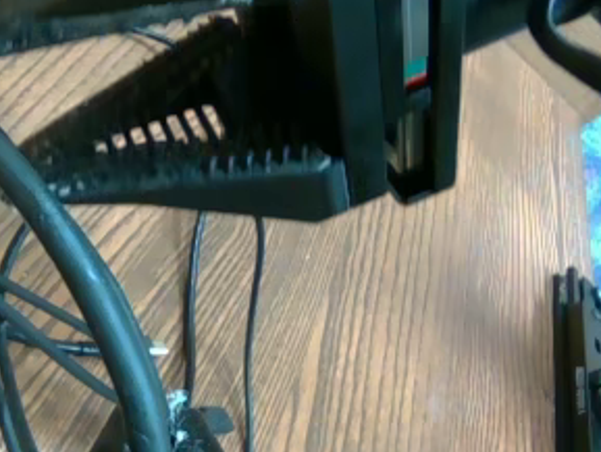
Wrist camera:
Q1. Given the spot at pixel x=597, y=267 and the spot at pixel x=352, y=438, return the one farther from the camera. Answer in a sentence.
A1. That would be the spot at pixel x=597, y=267.

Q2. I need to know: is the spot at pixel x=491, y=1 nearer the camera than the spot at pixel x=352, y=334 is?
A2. Yes

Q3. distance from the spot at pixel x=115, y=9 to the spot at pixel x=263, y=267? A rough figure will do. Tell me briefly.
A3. Estimated: 294 mm.

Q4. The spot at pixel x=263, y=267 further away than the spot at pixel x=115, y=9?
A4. Yes

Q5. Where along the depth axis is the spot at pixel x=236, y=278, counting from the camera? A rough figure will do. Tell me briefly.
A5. 376 mm.

